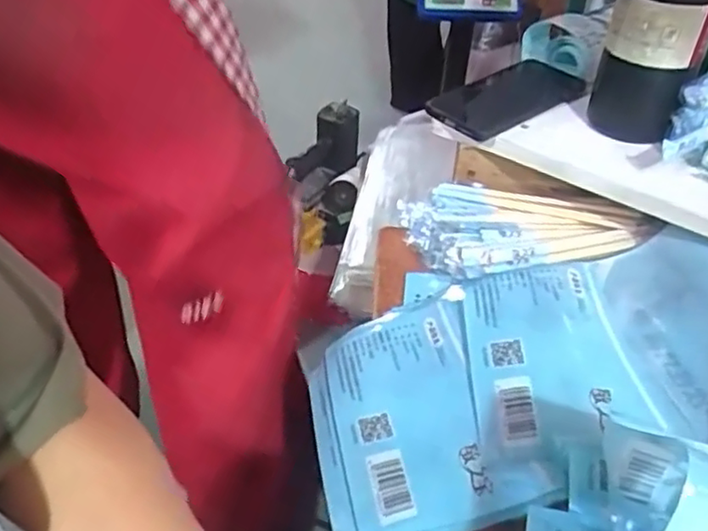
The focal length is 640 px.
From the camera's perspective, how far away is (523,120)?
59.9 cm

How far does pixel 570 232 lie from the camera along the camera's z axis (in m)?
0.592

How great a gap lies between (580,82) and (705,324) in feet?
0.945

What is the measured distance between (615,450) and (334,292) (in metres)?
0.601

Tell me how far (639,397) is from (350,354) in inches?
8.99

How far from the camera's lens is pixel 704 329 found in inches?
19.23

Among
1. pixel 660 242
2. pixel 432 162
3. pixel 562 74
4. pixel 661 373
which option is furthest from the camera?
pixel 432 162

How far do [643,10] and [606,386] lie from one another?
297 millimetres

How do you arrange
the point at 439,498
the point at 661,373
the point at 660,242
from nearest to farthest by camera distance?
the point at 439,498 → the point at 661,373 → the point at 660,242

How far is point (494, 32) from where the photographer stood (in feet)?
5.290

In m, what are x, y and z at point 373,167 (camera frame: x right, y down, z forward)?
(0.034, -0.168, 1.088)

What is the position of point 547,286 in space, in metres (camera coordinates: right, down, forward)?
(0.162, 0.017, 0.531)

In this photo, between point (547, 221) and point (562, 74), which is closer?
point (547, 221)

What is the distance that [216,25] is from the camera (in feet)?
1.954

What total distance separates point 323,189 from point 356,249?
0.941 feet

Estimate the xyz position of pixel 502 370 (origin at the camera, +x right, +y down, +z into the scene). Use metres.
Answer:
(0.113, 0.080, 0.482)

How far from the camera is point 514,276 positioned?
55.4 centimetres

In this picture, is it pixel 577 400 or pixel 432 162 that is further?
pixel 432 162

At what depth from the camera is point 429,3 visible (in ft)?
4.663

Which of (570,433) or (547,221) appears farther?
(547,221)

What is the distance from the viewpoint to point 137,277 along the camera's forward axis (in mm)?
652

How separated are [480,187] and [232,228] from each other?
0.249 metres

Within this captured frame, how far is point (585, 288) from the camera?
1.776ft
